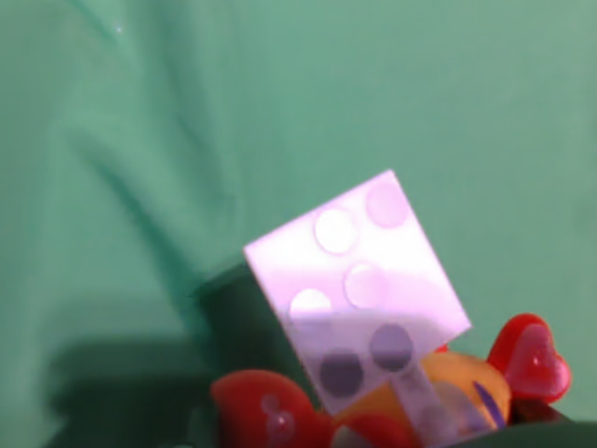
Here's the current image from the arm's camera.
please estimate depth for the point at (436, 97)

306 millimetres.

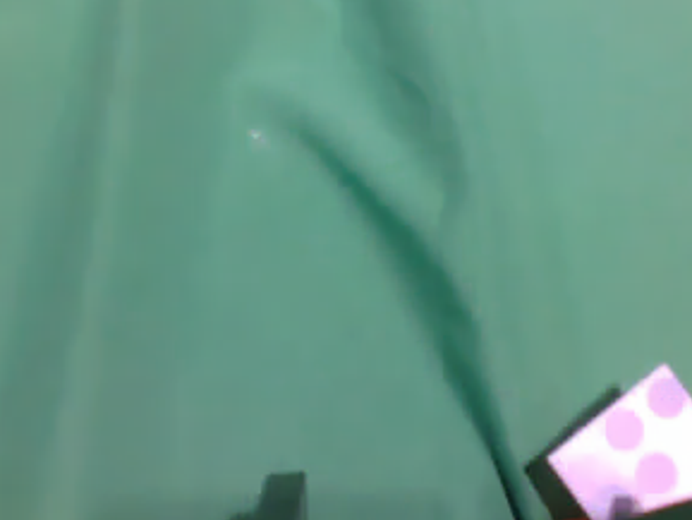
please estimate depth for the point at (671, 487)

309 millimetres.

